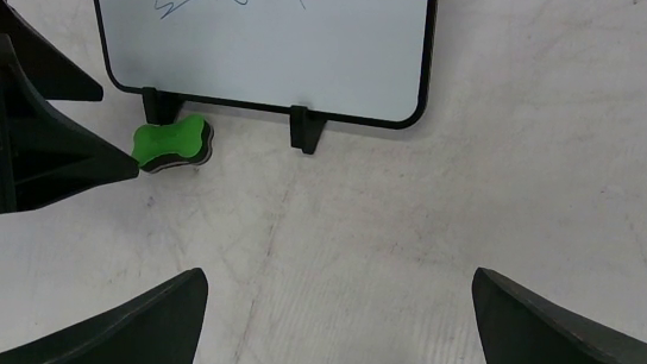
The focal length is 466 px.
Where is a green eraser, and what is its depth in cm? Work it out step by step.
Pixel: (170, 144)
Endpoints: (169, 123), (177, 165)
Span in the image = sqrt((177 - 169)^2 + (165 - 123)^2) = 43 px
Physical span ≈ 3.6 cm
Distance = focal length * physical span / span in the image = 466 * 3.6 / 43 = 39.0 cm
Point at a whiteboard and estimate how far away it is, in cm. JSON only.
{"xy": [316, 32], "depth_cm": 31.7}
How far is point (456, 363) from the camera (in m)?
0.284
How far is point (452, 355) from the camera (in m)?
0.286
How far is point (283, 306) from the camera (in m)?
0.331
